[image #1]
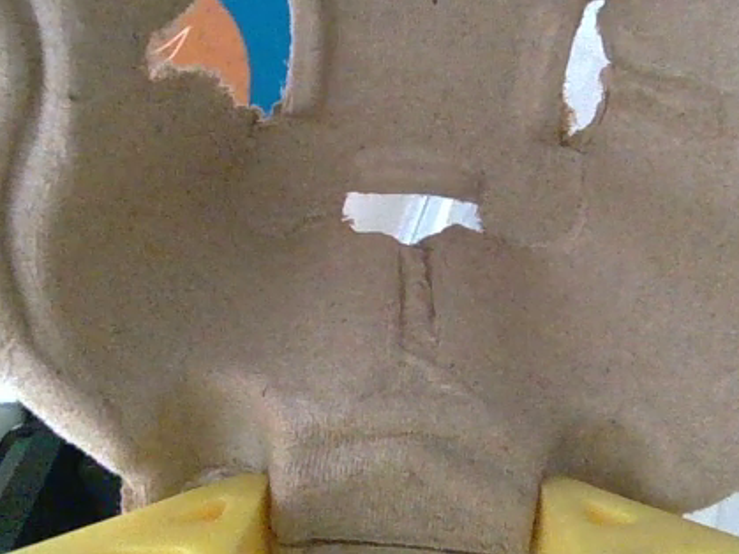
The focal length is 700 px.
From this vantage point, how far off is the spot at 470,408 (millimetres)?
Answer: 84
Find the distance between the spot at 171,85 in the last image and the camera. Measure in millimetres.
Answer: 81
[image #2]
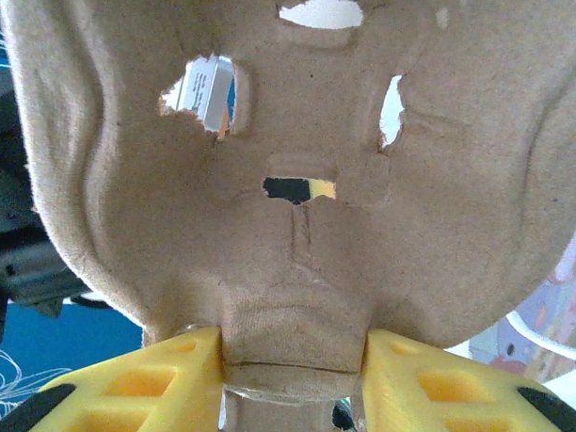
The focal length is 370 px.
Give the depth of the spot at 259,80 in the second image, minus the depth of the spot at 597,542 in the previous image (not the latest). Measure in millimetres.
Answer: 21
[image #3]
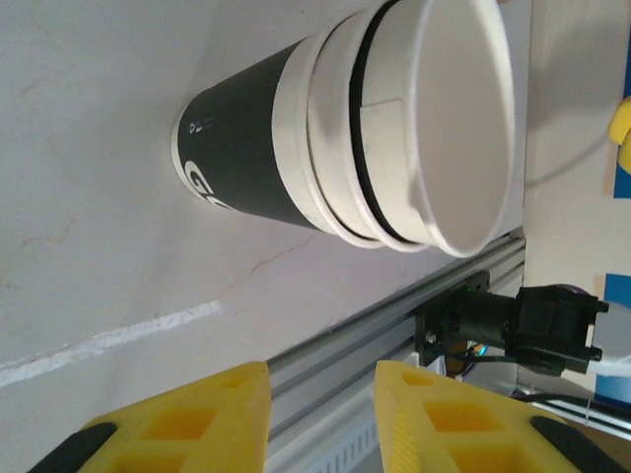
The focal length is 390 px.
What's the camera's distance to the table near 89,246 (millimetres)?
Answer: 174
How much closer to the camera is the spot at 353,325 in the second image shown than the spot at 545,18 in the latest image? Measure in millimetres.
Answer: 560
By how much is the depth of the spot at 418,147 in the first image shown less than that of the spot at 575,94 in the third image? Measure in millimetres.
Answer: 529
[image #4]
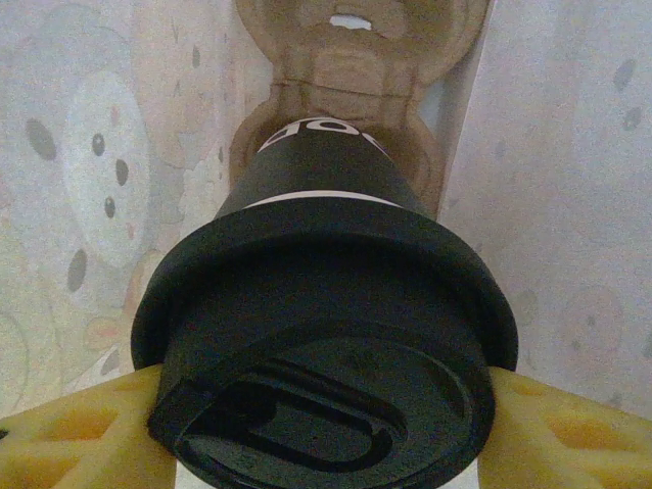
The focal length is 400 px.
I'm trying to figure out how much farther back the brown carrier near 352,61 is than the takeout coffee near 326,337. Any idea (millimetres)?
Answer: 106
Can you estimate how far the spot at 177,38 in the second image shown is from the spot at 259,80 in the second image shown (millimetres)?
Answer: 23
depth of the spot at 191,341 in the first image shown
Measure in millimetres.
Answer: 89
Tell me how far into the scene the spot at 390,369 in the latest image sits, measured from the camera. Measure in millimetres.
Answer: 70
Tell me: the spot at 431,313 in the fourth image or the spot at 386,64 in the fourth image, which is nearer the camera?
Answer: spot at 431,313 in the fourth image
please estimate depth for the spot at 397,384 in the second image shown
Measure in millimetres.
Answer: 65
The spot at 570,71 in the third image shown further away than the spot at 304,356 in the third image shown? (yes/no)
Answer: yes
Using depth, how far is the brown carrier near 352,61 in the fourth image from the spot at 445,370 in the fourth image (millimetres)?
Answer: 142
